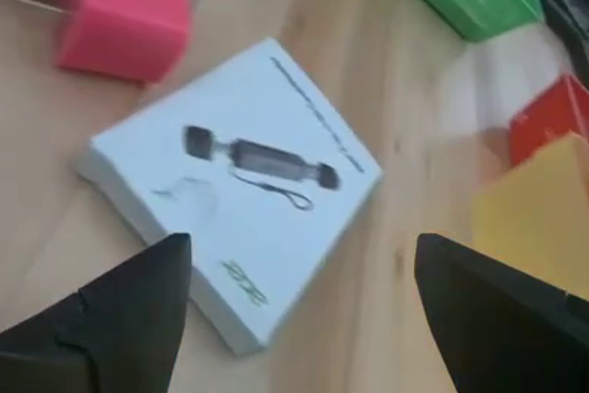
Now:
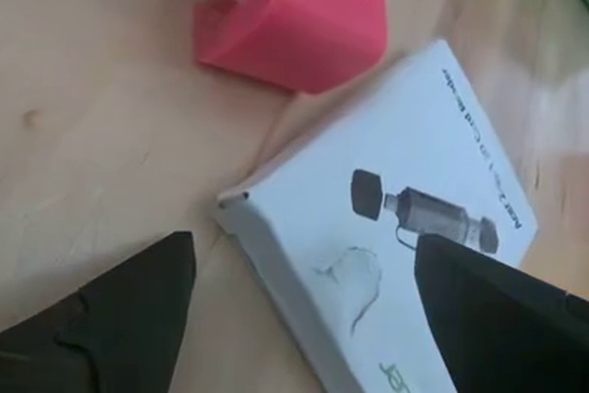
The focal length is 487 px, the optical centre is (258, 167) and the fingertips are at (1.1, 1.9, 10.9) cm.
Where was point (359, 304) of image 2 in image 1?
[197, 216]
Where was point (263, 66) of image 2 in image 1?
[104, 64]
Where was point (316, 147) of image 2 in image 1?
[149, 114]
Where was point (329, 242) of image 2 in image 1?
[166, 174]
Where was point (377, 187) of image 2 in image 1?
[208, 138]
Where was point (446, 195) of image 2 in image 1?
[279, 146]
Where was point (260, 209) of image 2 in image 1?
[103, 152]
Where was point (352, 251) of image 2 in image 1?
[188, 181]
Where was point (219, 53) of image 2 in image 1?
[63, 54]
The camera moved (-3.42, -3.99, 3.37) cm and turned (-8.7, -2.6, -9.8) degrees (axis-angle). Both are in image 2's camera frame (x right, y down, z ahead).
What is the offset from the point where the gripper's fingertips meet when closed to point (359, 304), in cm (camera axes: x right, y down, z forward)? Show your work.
Match in image 1: (197, 216)
Lens distortion: small
With the camera's turn undone = (197, 216) rotated by (8.7, 2.6, 9.8) degrees = (218, 133)
Parallax in y = 133 - 304 = -171 px
Pixels from centre = 133 - 167 = -34 px
Depth = (focal length * move down - pixels from centre * move ahead) / parallax = (487 * (-3.99) - (-34) * 3.37) / (-171) = (-1943.13 - (-114.58)) / (-171) = -1828.55 / (-171) = 10.7 cm
Right of the camera = (x - centre x) * depth / focal length = (359 - 258) * 10.7 / 487 = 2.2 cm
Down from the camera = (y - centre y) * depth / focal length = (304 - 167) * 10.7 / 487 = 3.0 cm
From the fingertips = (right, down, depth) - fingertips = (2.2, 3.0, 10.7) - (1.1, 1.9, 10.9) = (1.1, 1.1, -0.2) cm
Between the fingers? yes
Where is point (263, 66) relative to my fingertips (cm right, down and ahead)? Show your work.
Match in image 1: (104, 64)
Lens distortion: small
With the camera's turn undone = (104, 64) rotated by (8.7, 2.6, 9.8) degrees = (148, -39)
Parallax in x = 148 - 263 = -115 px
Pixels from centre = 148 - 258 = -110 px
Depth = (focal length * move right - pixels from centre * move ahead) / parallax = (487 * (-3.42) - (-110) * 3.37) / (-115) = (-1665.54 - (-370.7)) / (-115) = -1294.84 / (-115) = 11.3 cm
Right of the camera = (x - centre x) * depth / focal length = (263 - 258) * 11.3 / 487 = 0.1 cm
Down from the camera = (y - centre y) * depth / focal length = (66 - 167) * 11.3 / 487 = -2.3 cm
From the fingertips = (right, down, depth) - fingertips = (0.1, -2.3, 11.3) - (1.1, 1.9, 10.9) = (-1.0, -4.2, 0.4) cm
Between the fingers? no
